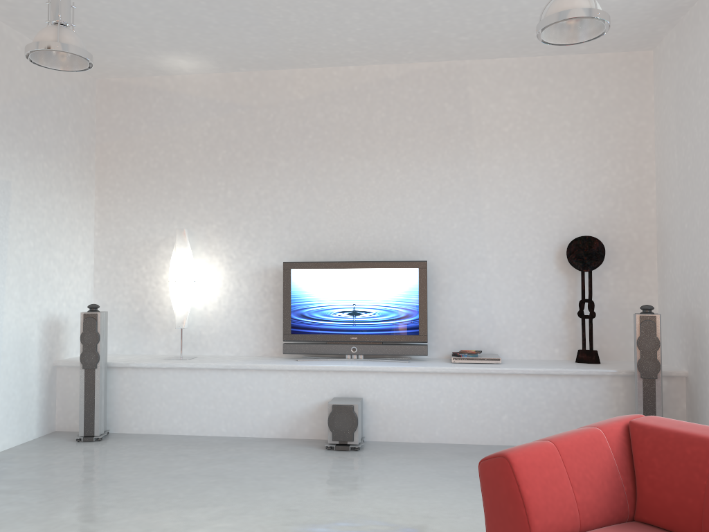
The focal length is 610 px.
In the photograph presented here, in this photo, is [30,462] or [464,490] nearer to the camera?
[464,490]

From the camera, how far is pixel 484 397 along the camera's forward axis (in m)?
5.18

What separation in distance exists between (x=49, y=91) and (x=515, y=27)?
4.20 metres

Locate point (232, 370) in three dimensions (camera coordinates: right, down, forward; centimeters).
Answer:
(-108, 93, 548)

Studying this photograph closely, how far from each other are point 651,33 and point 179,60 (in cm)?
428

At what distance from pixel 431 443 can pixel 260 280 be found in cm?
227

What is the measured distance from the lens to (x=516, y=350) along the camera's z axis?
18.8 feet

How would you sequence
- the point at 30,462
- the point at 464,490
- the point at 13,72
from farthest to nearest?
the point at 13,72
the point at 30,462
the point at 464,490

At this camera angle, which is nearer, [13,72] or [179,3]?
[179,3]

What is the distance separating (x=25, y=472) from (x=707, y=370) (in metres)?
5.04

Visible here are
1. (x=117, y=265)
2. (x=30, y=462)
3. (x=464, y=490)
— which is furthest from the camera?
(x=117, y=265)

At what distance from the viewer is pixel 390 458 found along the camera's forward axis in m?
4.74

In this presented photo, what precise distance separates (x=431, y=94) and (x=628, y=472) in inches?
165

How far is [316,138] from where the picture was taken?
19.9 ft

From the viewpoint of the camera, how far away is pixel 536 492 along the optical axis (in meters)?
2.32

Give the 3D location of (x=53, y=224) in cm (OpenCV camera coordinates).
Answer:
(-278, -39, 568)

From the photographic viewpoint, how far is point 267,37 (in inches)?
211

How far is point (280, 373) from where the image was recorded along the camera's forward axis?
17.8ft

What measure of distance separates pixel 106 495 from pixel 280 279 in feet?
8.76

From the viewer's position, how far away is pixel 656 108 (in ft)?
18.3

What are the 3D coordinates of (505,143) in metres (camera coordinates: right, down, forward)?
(1.43, -1.16, 5.81)

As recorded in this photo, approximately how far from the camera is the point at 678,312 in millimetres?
5093
